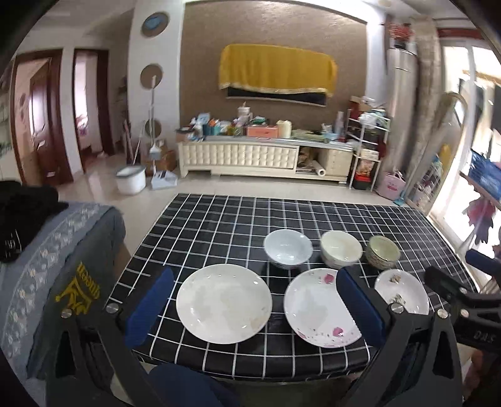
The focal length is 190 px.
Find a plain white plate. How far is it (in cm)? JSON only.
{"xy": [224, 302], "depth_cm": 33.3}
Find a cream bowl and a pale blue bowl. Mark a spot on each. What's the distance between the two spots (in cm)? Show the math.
Cream bowl: at (340, 249), depth ≈ 46.6 cm
Pale blue bowl: at (288, 247), depth ≈ 46.4 cm
Offset in the image plane ≈ 14.6 cm
Depth offset = 46.6 - 46.4 = 0.2 cm
Total distance = √(offset in the image plane² + depth offset²) = √(14.6² + 0.2²) = 14.6 cm
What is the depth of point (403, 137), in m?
1.46
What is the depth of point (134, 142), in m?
1.79
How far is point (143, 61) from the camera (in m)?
1.40
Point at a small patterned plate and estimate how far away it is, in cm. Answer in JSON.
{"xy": [407, 291], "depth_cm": 33.7}
